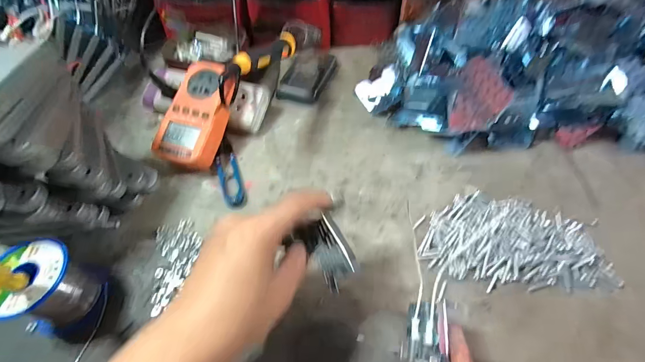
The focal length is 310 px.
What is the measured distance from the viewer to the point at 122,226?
34.4 centimetres

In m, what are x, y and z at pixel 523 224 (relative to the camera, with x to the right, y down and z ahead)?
(0.196, 0.042, 0.307)

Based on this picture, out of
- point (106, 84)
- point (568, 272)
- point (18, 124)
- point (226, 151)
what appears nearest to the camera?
point (18, 124)

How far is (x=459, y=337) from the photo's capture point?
0.201m

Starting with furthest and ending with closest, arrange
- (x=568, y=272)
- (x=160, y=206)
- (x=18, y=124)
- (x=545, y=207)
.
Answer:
(x=160, y=206)
(x=545, y=207)
(x=568, y=272)
(x=18, y=124)

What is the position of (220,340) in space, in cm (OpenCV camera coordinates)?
(-5.6, 8.7, 17.1)

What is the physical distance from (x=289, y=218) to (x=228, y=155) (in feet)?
0.727

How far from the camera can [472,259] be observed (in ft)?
0.964

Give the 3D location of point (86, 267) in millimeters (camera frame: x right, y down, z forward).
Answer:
(-237, 87, 316)

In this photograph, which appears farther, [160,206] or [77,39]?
[77,39]

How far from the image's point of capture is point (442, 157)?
1.240ft

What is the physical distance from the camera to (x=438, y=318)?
0.209 meters

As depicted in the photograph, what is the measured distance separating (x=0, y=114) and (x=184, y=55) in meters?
0.282

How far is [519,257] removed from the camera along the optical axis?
29.1cm

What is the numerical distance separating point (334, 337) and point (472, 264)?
5.63 inches

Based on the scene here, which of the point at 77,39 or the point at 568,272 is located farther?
the point at 77,39

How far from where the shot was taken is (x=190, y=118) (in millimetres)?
369

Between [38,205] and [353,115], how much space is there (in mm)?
347

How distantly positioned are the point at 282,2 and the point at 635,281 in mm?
529

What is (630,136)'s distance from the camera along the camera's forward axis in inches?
14.47

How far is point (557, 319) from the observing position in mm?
270

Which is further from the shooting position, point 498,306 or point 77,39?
point 77,39

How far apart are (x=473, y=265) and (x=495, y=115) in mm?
172
